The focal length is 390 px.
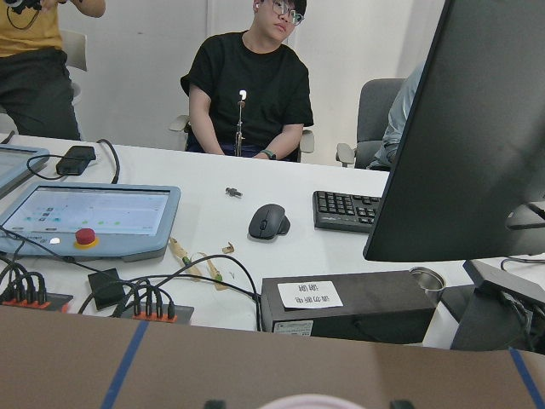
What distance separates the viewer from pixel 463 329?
0.54 meters

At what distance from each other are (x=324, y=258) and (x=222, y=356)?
35.8cm

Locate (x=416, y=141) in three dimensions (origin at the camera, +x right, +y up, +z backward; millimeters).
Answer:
(147, 64, -403)

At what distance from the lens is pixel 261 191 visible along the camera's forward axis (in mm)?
910

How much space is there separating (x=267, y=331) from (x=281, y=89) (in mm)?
1070

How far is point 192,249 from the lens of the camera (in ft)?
2.30

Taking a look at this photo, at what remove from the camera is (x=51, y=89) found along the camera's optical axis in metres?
1.30

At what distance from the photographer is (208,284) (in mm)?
631

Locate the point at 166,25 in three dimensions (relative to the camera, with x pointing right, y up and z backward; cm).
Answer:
(-56.0, 92.7, -205.9)

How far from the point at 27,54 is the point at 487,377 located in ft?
5.11

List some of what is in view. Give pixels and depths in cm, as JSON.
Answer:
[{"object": "black t-shirt", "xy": [246, 84], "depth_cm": 139.0}]

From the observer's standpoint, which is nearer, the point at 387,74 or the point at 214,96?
the point at 214,96

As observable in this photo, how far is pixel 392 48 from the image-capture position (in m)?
2.07

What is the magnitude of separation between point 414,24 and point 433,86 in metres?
1.91

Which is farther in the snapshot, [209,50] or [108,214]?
[209,50]

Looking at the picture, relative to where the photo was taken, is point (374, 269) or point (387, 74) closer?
point (374, 269)

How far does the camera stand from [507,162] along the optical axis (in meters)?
0.44

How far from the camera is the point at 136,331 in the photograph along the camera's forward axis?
0.41 m
